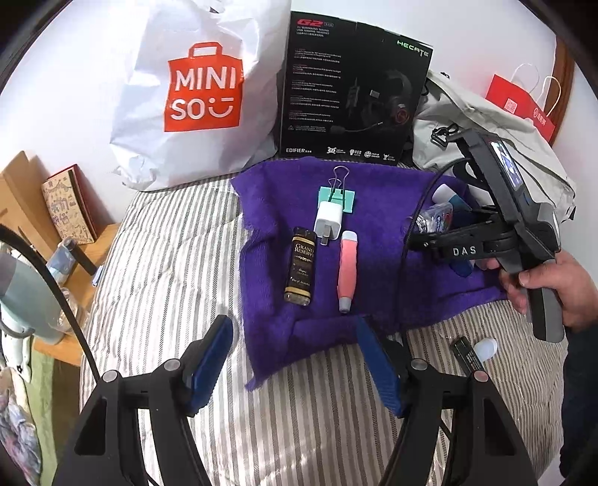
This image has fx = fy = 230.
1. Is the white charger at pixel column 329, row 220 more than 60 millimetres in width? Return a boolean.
False
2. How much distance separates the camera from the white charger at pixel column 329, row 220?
220 millimetres
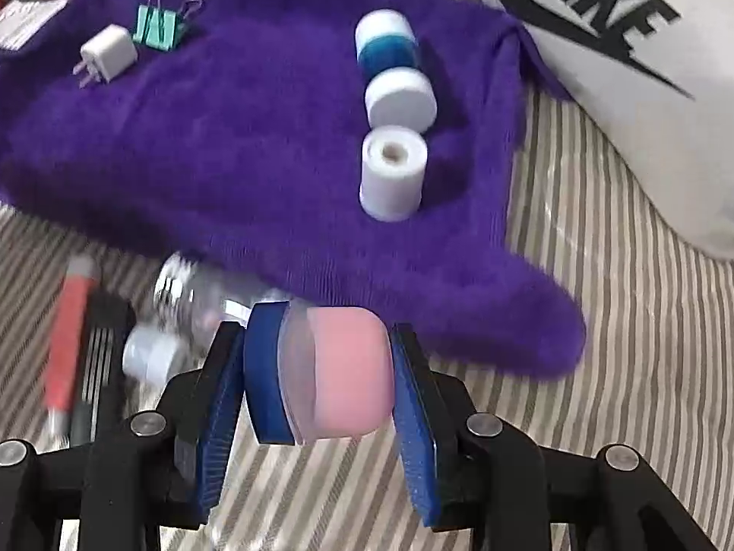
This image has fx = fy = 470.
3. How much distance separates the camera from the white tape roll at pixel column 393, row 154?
205 millimetres
